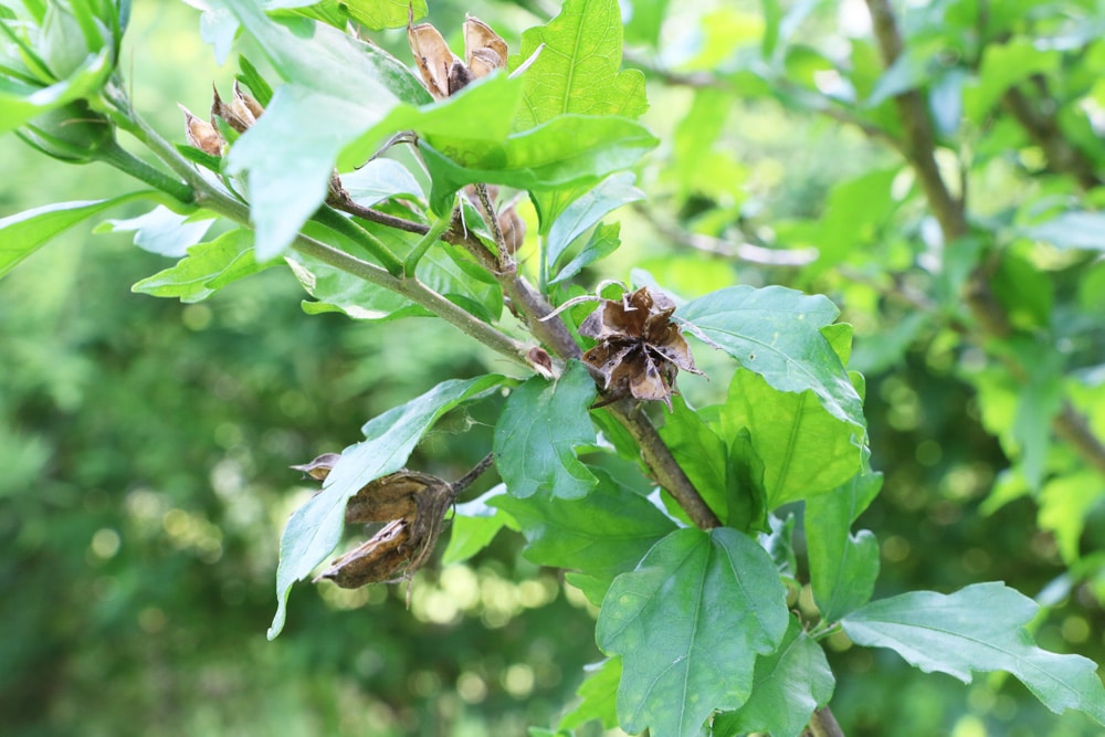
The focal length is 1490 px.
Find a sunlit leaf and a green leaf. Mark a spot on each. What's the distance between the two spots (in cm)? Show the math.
Sunlit leaf: at (547, 435), depth ≈ 28.2 cm
Green leaf: at (359, 472), depth ≈ 27.9 cm
Difference in the image plane ≈ 3.6 cm
Depth difference = 28.2 - 27.9 = 0.3 cm
Straight-line distance = sqrt(difference in the image plane^2 + depth difference^2) = sqrt(3.6^2 + 0.3^2) = 3.6 cm
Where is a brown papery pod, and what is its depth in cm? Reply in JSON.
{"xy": [374, 558], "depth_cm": 28.9}
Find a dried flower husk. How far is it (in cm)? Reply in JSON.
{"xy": [637, 346], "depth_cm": 28.4}
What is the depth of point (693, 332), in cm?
28.9
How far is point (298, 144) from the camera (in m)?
0.22
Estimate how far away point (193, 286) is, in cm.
30.4
